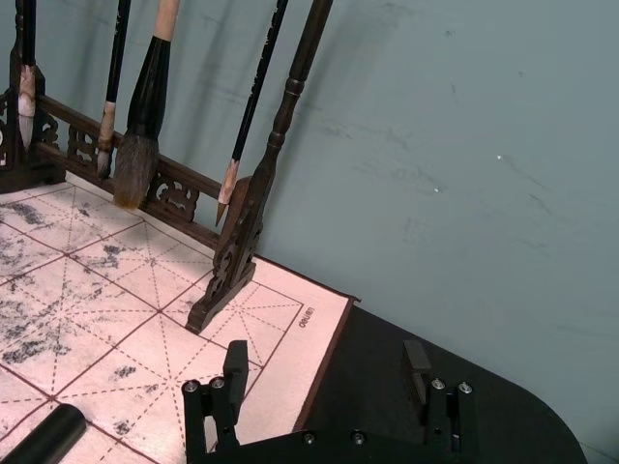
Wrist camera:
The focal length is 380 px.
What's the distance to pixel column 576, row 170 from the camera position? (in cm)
34.0

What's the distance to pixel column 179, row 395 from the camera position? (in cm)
25.9

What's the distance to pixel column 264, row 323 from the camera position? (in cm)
34.8

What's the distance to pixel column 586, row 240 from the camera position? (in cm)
35.7

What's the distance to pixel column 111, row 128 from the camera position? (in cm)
32.4

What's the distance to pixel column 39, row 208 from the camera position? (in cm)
37.8

